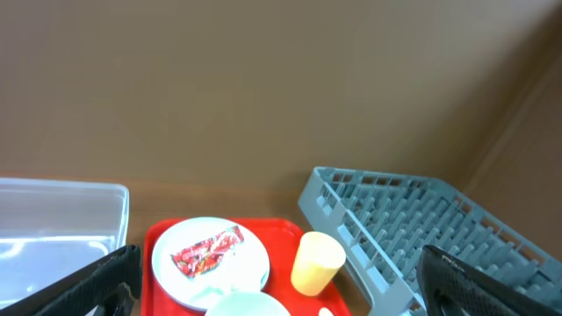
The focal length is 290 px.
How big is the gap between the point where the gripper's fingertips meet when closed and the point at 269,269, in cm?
39.6

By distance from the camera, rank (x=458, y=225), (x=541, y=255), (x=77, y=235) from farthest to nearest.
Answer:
(x=458, y=225), (x=541, y=255), (x=77, y=235)

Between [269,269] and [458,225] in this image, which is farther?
[458,225]

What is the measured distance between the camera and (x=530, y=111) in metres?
0.853

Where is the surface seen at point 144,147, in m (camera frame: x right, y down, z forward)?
(-0.274, -0.024, 0.567)

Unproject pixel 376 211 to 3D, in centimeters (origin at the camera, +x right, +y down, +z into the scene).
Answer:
(24.3, 13.6, 73.1)

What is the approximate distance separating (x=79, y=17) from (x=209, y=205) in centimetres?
38.9

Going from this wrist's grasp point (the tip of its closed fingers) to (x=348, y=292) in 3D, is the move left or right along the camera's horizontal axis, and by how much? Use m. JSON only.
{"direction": "right", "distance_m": 0.118}

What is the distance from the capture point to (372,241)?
0.485 metres

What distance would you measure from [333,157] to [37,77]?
61.3 centimetres

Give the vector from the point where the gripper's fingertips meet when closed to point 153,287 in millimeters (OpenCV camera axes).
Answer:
(-180, 147, 303)

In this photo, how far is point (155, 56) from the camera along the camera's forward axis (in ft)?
1.619

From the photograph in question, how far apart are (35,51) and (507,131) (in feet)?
3.923

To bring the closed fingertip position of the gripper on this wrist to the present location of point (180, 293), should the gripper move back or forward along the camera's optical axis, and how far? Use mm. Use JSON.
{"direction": "forward", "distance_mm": 303}

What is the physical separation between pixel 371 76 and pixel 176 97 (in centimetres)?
43.0

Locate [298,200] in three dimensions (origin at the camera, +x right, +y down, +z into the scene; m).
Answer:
(0.041, 0.103, 0.706)

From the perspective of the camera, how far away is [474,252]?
0.708 m

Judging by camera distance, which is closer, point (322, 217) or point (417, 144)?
point (322, 217)

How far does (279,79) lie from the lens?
1.928 ft

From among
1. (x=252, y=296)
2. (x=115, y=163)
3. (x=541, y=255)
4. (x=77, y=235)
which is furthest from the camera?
(x=541, y=255)

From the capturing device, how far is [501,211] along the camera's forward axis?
0.894 meters

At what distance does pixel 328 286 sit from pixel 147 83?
481mm

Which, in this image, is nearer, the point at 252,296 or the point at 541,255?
the point at 252,296

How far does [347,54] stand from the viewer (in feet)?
1.997

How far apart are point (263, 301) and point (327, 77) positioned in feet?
1.496

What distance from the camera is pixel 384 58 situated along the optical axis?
0.642 metres

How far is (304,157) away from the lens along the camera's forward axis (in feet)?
2.333
